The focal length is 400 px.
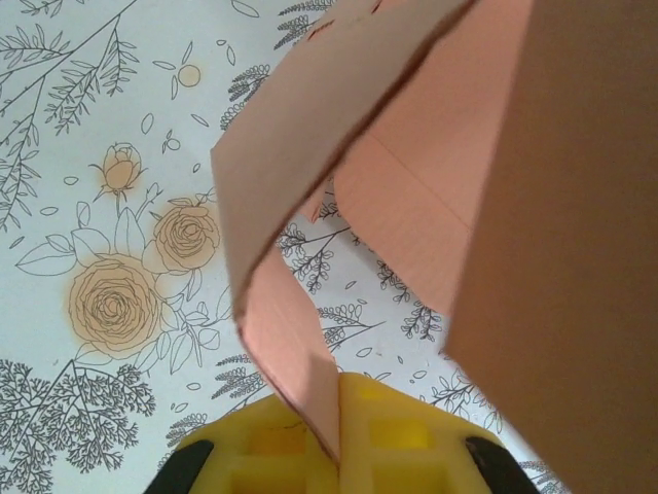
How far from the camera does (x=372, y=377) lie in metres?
0.16

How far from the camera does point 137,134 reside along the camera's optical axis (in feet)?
0.53

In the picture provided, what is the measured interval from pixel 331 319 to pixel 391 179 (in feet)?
0.20

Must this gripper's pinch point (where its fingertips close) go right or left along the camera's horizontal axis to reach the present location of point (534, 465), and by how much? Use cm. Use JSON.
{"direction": "right", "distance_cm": 7.8}

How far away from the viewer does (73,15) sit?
16.4cm

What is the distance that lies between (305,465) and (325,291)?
103 millimetres

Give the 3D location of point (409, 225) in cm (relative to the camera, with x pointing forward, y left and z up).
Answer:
(15.4, -3.0, 0.8)

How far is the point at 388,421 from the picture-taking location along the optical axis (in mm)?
71

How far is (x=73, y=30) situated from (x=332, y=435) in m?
0.19

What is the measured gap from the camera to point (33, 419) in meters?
0.17

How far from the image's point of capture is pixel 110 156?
16.3cm

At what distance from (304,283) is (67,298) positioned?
0.326ft

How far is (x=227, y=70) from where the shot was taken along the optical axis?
16.1cm

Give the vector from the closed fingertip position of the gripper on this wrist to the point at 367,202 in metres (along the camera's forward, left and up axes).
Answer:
(0.063, -0.012, 0.052)

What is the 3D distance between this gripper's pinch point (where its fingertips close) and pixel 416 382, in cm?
7.5

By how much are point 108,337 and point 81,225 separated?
4.7 cm

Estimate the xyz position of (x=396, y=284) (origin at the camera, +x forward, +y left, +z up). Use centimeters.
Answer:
(15.9, -2.5, -1.5)

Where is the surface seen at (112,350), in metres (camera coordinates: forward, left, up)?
(0.164, 0.091, -0.042)

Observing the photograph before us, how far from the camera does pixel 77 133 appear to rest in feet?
0.54

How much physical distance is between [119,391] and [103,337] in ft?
0.08

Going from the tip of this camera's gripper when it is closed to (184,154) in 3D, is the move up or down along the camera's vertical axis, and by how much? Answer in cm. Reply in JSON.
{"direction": "up", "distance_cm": 7.2}

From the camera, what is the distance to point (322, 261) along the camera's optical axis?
0.16 m
